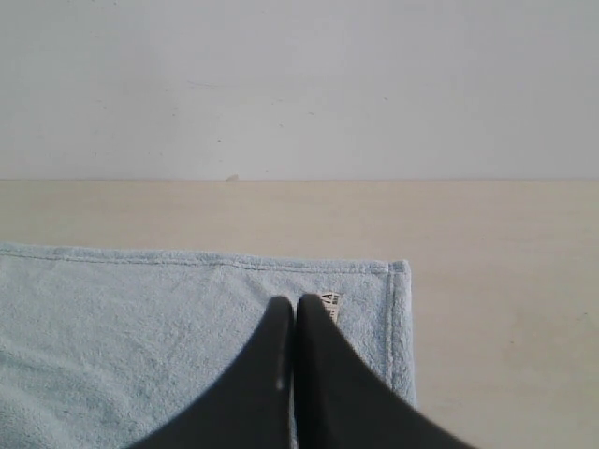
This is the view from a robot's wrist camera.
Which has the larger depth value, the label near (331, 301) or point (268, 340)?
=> The label near (331, 301) is the more distant one.
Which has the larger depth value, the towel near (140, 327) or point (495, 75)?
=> Point (495, 75) is the more distant one.
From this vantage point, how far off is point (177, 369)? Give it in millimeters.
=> Roughly 378mm.
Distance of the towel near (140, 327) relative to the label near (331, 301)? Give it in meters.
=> Roughly 0.177m.
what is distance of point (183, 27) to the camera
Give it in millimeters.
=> Looks like 605mm.
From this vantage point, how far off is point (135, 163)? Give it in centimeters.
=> Its depth is about 72.5cm.
